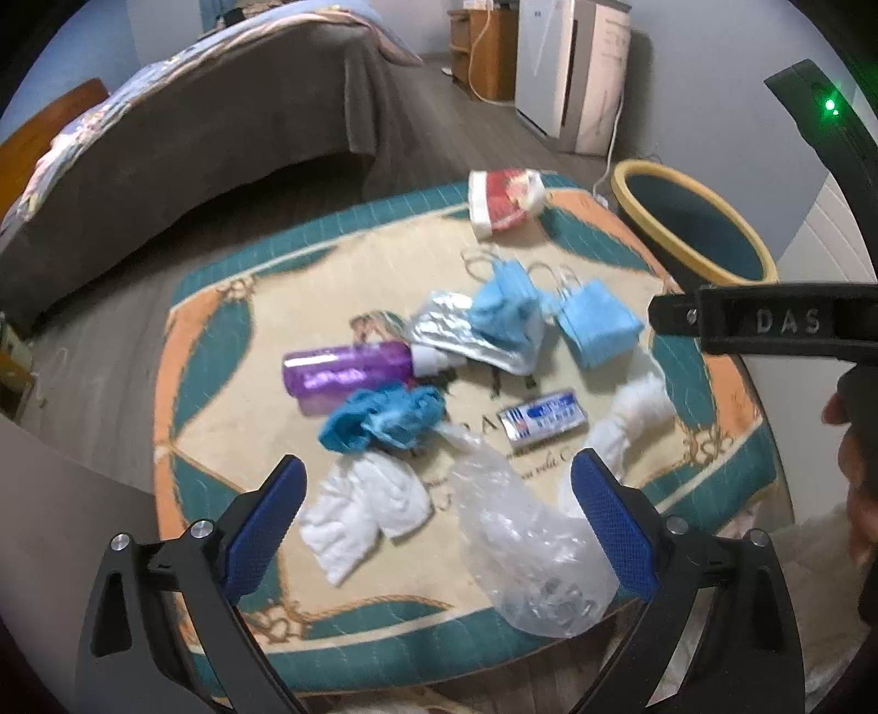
<question>To get to the teal crumpled glove near [384, 420], which way along the depth axis does the bin near [697, 231] move, closer to the camera or farther from it?
(1) farther
(2) closer</question>
<answer>(2) closer</answer>
<question>Which side of the small foil packet near [541, 420] is the teal crumpled glove near [384, 420] on in the image, left or right?
(1) right
(2) left</question>
<answer>(2) left</answer>
<question>The small foil packet near [541, 420] stays put while the bin near [697, 231] is moved to it. Is that move closer to the camera or farther from the camera?
(1) closer
(2) farther</question>
<answer>(1) closer</answer>
<question>To get the small foil packet near [541, 420] onto the bin near [697, 231], is the required image direction down or up?
(1) down
(2) up</question>
<answer>(2) up</answer>
<question>To get to the purple tube near [346, 377] in this view, which way must the bin near [697, 231] slide, left or right?
(1) right
(2) left</question>
<answer>(2) left</answer>
<question>What is the depth of the bin near [697, 231] relative to the silver foil pouch near [456, 335], as seen from the camera: farther or closer?
(1) closer
(2) farther</question>
<answer>(2) farther</answer>
<question>quick one: does the small foil packet near [541, 420] move right or left to get to the white crumpled tissue near [365, 514]?
(1) right
(2) left</question>
<answer>(2) left</answer>
<question>which way does the silver foil pouch near [456, 335] need to move to get to the bin near [697, 231]? left or right?
(1) left
(2) right</question>
<answer>(2) right</answer>
